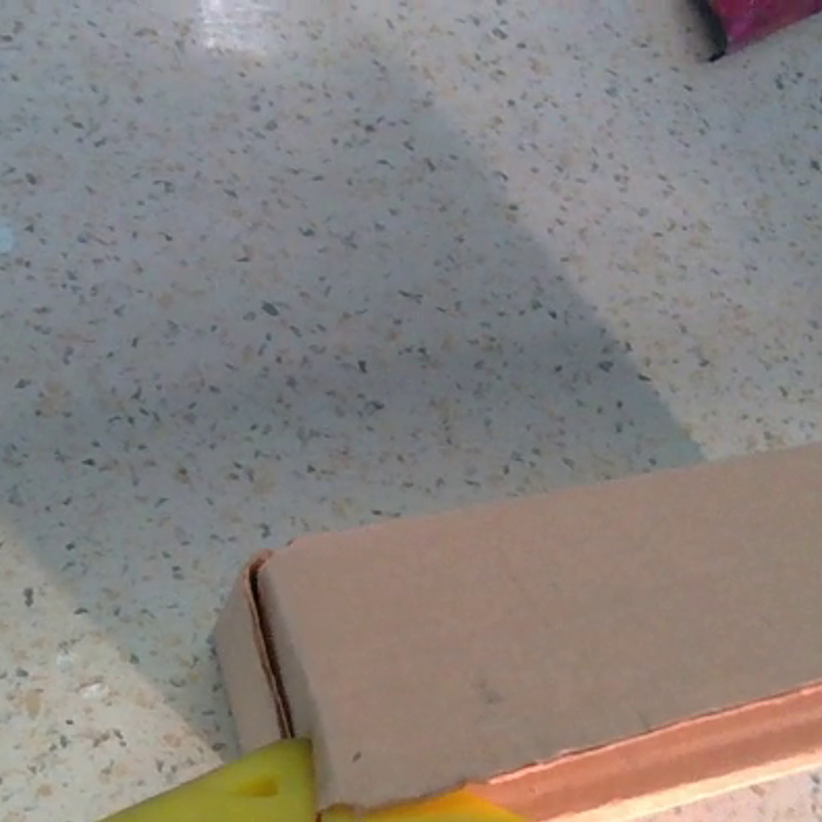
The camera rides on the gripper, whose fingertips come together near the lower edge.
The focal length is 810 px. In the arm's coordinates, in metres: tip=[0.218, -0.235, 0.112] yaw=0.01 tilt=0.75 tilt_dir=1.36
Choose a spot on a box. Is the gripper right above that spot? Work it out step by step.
Box: at (636, 644)
Going straight down, the gripper lands at: (233, 749)
Offset right in the picture ≈ 0.038 m
Offset up in the picture ≈ 0.018 m
Picture right, in the arm's axes = (cos(yaw), sin(yaw)) = (cos(0.01), sin(0.01)) = (1.000, 0.010)
Picture up, in the arm's axes = (-sin(yaw), cos(yaw)) = (-0.010, 1.000)
Move = offset right × picture right + offset up × picture up = 0.038 × (1.000, 0.010) + 0.018 × (-0.010, 1.000) = (0.038, 0.018) m
Goal = tip + move = (0.218, -0.235) + (0.038, 0.018) = (0.256, -0.217) m
Distance to move = √(0.038² + 0.018²) = 0.042 m
Lined up (within 0.02 m)? 0.042 ≥ 0.02, so no
